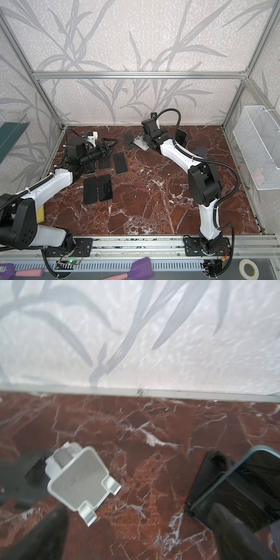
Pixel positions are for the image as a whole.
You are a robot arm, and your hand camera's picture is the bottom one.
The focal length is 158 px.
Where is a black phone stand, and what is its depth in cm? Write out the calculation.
Position in the image: (210, 471)
Edge pixels: (185, 505), (223, 453)
Apparent size = sqrt((223 - 185)**2 + (505 - 453)**2) = 64 px
Physical size ~ 11.1 cm
Distance from the camera = focal length * physical size / apparent size = 158 * 11.1 / 64 = 27.4 cm
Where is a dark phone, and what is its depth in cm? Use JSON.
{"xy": [270, 488], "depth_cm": 17.0}
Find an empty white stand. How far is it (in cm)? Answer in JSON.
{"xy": [79, 481], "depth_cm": 20.6}
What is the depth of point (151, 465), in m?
0.29
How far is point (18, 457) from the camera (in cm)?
28.2
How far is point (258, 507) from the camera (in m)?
0.18
